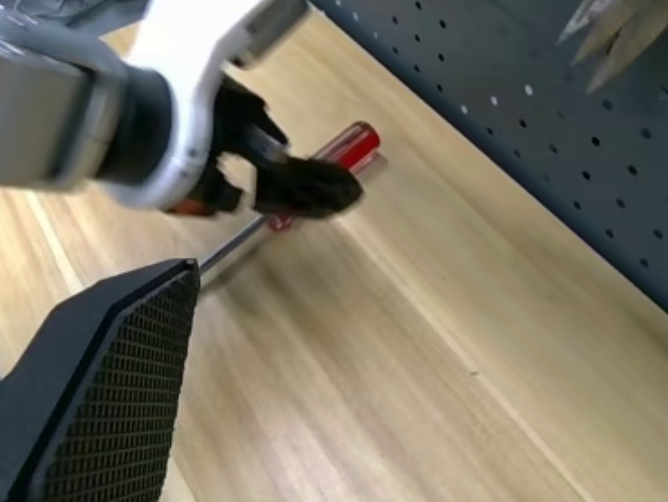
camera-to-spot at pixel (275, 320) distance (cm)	37.0
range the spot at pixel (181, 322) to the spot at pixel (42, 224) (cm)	35.8
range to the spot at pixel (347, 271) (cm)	38.4
